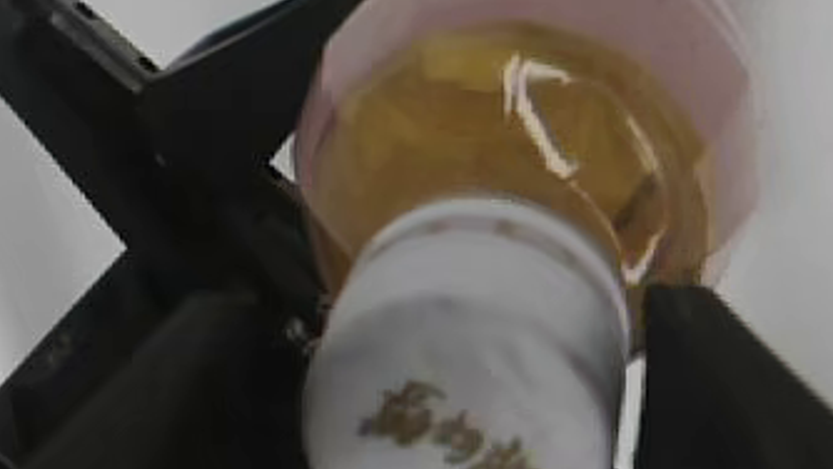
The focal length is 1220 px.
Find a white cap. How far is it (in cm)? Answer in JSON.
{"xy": [465, 380], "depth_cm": 10.4}
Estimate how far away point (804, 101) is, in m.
0.318
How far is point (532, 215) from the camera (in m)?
0.114
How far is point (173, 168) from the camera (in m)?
0.192
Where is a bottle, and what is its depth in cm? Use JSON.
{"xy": [527, 145], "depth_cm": 13.4}
